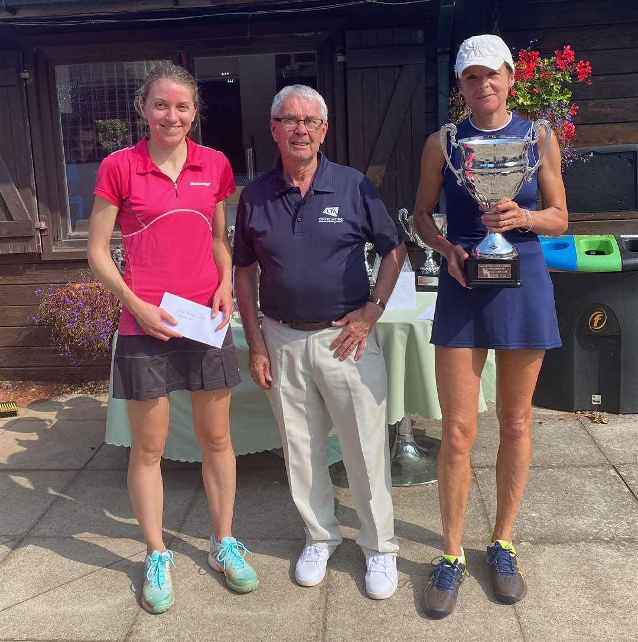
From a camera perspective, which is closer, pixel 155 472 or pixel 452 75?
pixel 155 472

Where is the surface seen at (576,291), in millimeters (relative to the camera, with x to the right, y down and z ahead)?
(1558, -181, 4230)

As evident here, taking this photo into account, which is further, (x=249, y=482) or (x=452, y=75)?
(x=452, y=75)

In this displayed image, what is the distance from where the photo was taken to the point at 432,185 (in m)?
2.38

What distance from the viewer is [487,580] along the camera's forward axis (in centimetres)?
258

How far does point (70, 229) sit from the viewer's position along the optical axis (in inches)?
211

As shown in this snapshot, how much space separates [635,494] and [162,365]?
2.27 m

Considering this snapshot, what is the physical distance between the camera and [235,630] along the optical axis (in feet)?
7.75

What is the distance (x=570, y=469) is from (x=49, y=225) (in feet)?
13.1

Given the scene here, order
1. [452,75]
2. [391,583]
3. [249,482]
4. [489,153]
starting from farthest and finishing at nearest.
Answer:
[452,75] > [249,482] > [391,583] > [489,153]

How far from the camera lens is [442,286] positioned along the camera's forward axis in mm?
2391

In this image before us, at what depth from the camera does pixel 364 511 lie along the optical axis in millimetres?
2600

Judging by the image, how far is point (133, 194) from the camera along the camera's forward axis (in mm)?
2268

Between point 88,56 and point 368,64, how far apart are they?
206cm

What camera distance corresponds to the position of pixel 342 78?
504 centimetres

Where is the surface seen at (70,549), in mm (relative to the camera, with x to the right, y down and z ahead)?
(-1053, 966, 2955)

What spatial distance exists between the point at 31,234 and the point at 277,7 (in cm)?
241

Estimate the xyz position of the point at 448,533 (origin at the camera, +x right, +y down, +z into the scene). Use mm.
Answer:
(461, 758, 2494)

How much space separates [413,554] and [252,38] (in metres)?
3.84

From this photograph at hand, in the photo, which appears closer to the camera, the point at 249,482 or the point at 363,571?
the point at 363,571

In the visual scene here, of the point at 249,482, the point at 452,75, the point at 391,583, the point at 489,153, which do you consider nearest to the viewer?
the point at 489,153

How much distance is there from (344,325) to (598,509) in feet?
5.15

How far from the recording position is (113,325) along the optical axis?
495 cm
